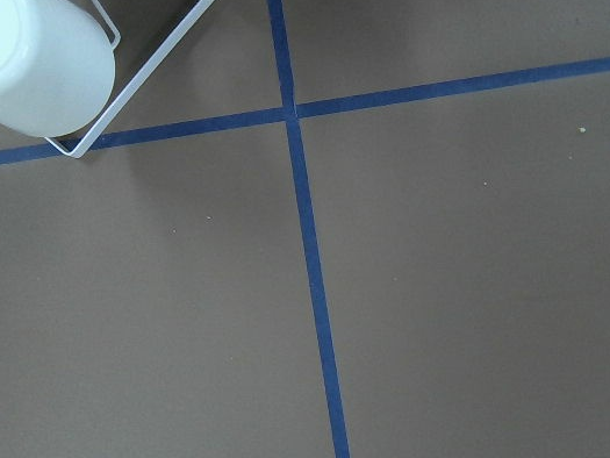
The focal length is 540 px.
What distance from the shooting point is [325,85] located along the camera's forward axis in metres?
0.378

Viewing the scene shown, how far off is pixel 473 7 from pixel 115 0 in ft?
0.816

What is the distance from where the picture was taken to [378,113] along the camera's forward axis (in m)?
0.378

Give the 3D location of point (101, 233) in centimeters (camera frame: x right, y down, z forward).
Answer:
(-14.3, 0.3, 37.7)

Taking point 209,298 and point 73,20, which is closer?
point 73,20

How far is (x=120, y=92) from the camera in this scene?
377 millimetres

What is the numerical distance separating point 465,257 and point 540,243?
0.174 ft

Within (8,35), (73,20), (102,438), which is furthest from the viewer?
(102,438)

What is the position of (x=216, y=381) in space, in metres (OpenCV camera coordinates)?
(-0.062, 0.107, 0.376)

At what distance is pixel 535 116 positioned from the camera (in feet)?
1.238

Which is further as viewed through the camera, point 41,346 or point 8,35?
point 41,346

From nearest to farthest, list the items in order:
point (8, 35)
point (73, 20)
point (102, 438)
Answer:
1. point (8, 35)
2. point (73, 20)
3. point (102, 438)

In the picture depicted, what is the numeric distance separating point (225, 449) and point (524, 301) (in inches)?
9.15

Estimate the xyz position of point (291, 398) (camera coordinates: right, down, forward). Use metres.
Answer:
(-0.010, 0.118, 0.376)

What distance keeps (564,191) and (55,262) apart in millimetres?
358

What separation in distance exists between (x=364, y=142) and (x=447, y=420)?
0.202 m

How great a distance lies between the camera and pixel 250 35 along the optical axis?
378 millimetres

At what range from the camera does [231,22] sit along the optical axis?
1.241 feet

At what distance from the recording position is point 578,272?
37.7 centimetres

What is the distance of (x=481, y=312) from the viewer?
37.7 cm

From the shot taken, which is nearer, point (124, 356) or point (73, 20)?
point (73, 20)

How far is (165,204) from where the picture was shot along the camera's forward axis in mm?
377

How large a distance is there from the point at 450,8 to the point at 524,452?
31.3cm
